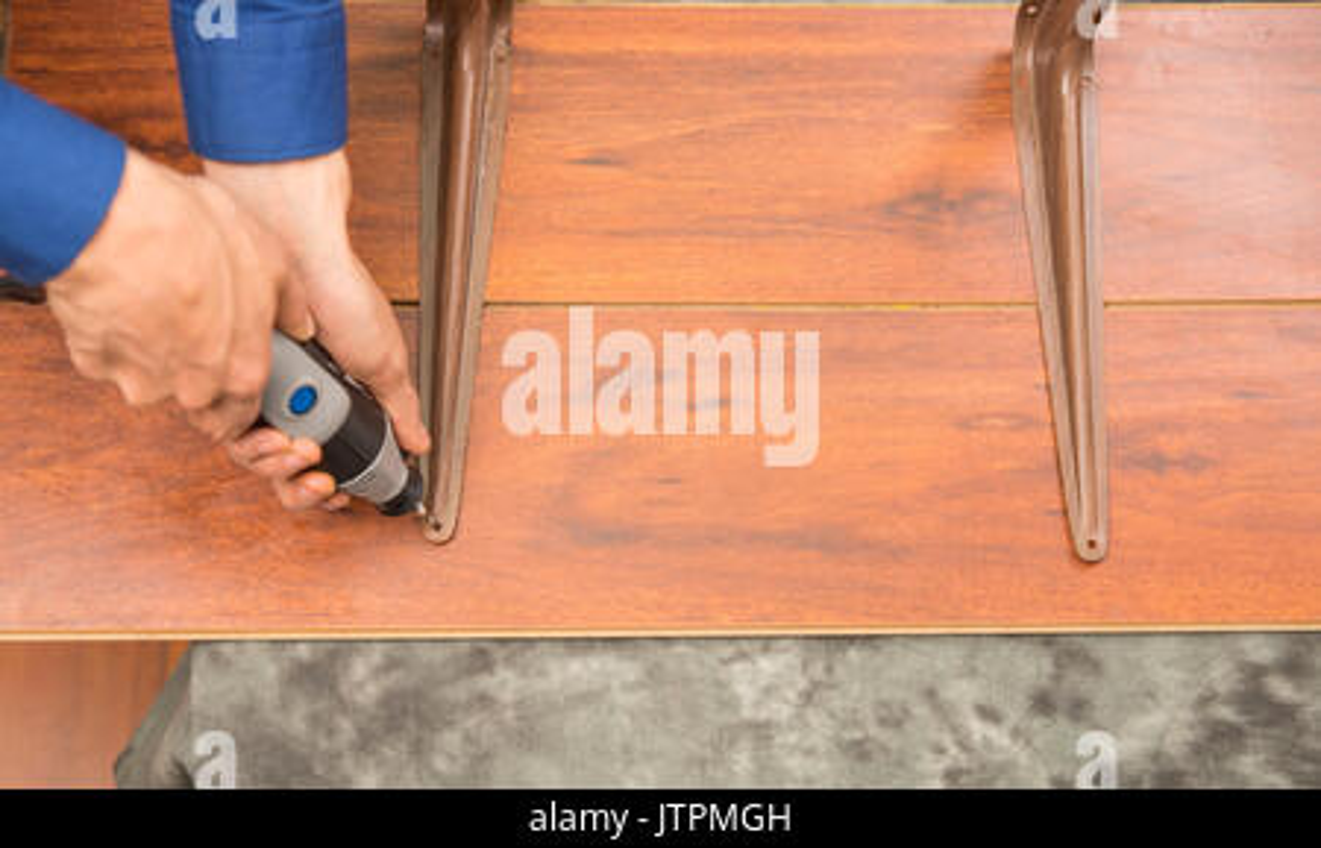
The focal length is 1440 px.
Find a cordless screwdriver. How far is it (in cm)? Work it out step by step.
Pixel: (339, 426)
Opposite edges: (274, 335), (415, 512)
Apparent size = sqrt((415 - 274)**2 + (512 - 335)**2) = 226 px
Real size ~ 10.5 cm
Distance = focal length * real size / apparent size = 1440 * 10.5 / 226 = 66.9 cm
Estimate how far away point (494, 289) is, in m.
0.798
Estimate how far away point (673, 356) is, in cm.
79.3
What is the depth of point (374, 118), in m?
0.819
